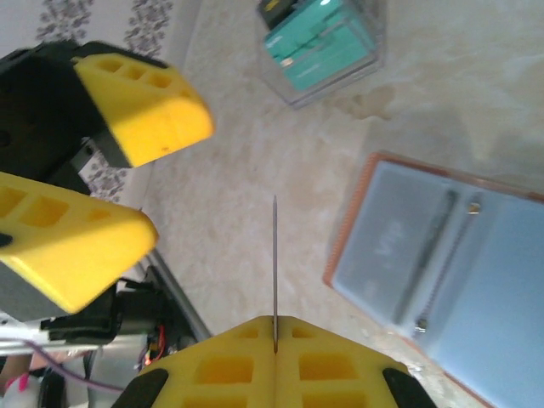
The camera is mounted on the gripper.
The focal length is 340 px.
Estimate how far from the lens point column 472, row 172 is. (Unit: cm)
=> 18.8 centimetres.
Quick sanity check: point column 507, row 252 more than 9 centimetres out from the camera?
=> Yes.
Estimate the real-world distance between point column 472, row 172 and point column 54, row 119. (Unit: cm)
=> 22.2 centimetres.
how far away is point column 325, row 377 from point column 507, row 252
(Unit: cm)
=> 13.7 centimetres.
